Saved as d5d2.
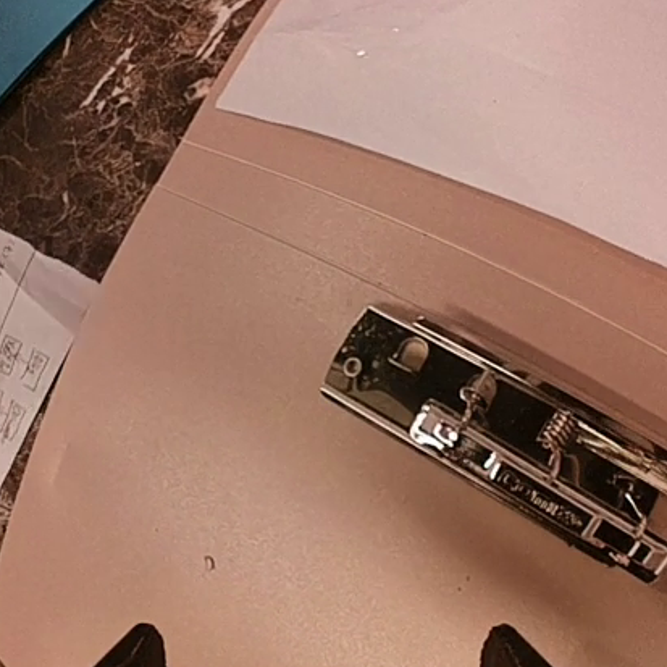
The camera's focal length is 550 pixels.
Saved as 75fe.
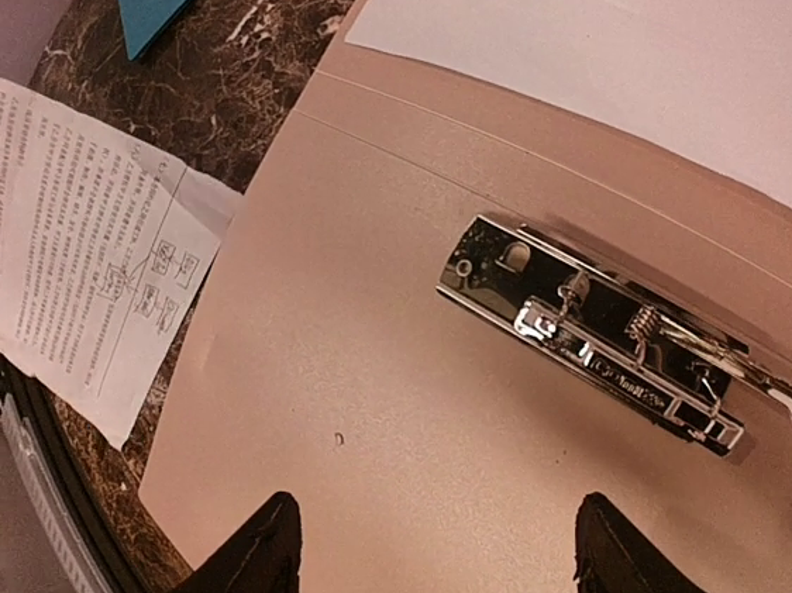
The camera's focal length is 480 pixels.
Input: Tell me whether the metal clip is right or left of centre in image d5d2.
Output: right
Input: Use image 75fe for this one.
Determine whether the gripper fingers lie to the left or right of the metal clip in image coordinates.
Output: left
